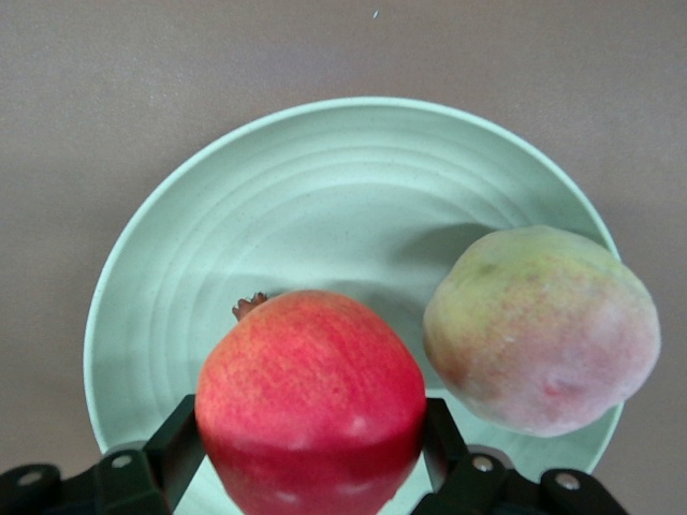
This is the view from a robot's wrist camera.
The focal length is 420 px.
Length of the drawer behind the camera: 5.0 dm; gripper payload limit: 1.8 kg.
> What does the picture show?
It shows a black gripper around a red pomegranate over a light green plate, with a yellow-pink fruit beside it.
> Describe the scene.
A pale green round plate sits on a plain brownish-grey surface. A red pomegranate is at the front between two black gripper fingers, and a yellow-green and pink peach-like fruit rests at the right side of the plate.
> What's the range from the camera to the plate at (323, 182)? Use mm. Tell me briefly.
Roughly 172 mm.
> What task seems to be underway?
Picking or placing a pomegranate
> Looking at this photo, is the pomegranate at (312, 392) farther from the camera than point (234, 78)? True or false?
False.
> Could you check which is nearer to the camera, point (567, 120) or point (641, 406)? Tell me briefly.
Point (567, 120) is the nearer one.
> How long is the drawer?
The drawer is 5.0 dm long.
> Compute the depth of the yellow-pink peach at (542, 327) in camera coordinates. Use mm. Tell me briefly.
Somewhere near 132 mm.
